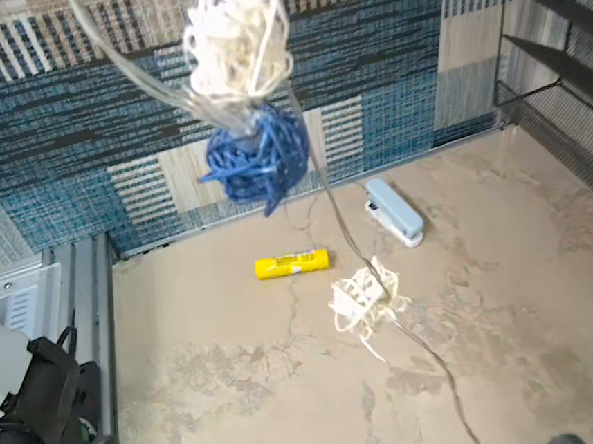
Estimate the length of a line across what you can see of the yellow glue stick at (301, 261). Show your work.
Real size ≈ 9.9 cm
Edge pixels: (254, 270), (328, 257)
Size in the image = √((328 - 254)² + (270 - 257)²) = 75 px
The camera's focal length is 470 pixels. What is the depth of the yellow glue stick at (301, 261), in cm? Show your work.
Depth = focal length × real size / size in the image = 470 × 9.9 / 75 = 62.0 cm
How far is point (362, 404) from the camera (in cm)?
49.8
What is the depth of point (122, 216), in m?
0.713
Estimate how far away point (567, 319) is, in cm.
55.2
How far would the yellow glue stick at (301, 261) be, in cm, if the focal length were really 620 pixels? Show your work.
Depth = focal length × real size / size in the image = 620 × 9.9 / 75 = 81.8 cm
